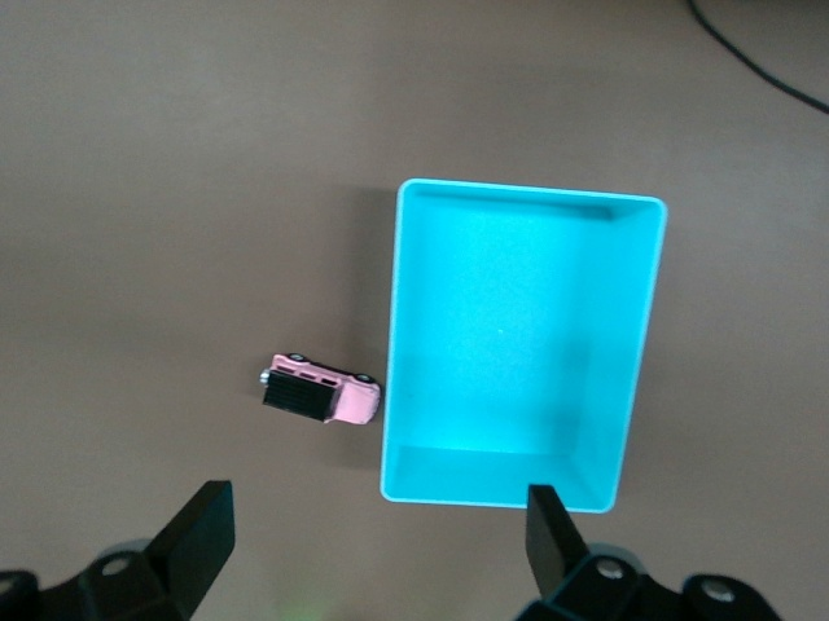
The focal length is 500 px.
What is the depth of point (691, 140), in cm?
52.7
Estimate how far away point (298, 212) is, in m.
0.542
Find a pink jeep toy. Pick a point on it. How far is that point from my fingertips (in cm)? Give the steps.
Where the fingertips would meet: at (384, 494), depth ≈ 16.4 cm
Pink jeep toy: at (308, 388), depth ≈ 54.0 cm
Forward = object depth - fingertip depth = 54.0 - 16.4 = 37.6 cm
Right of the fingertips ≈ -10.6 cm
Down from the fingertips ≈ 2.2 cm
Distance = √(forward² + right² + down²) = √(37.6² + (-10.6)² + 2.2²) = 39.1 cm
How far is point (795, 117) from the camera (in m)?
0.523
